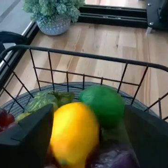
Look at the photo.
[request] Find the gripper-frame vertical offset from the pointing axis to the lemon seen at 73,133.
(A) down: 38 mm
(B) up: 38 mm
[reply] (A)
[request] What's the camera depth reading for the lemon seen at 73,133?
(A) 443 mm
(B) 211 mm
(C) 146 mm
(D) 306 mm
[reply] (C)
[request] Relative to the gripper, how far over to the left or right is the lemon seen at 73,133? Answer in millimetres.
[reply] Left: 15 mm
